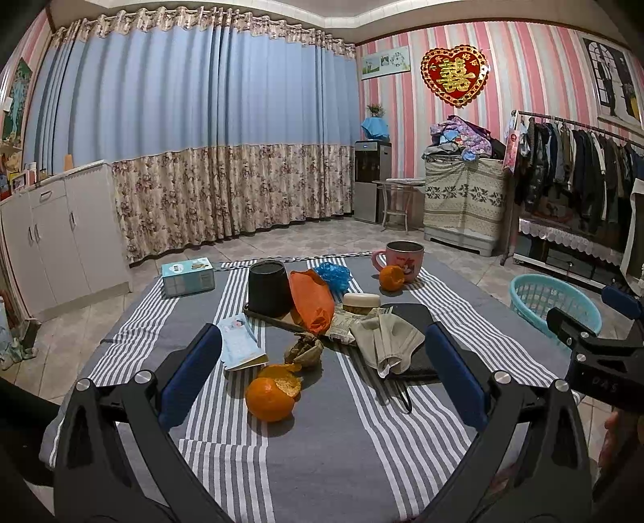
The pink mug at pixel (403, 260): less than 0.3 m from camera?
No
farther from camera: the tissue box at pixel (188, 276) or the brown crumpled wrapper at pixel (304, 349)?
The tissue box sits farther back.
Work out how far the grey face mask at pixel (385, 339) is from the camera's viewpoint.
Around 0.260 m.
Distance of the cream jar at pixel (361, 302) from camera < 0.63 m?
Yes
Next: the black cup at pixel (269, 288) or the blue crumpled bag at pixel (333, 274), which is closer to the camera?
That would be the black cup.
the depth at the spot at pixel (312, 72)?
It's roughly 2.418 m from the lens.
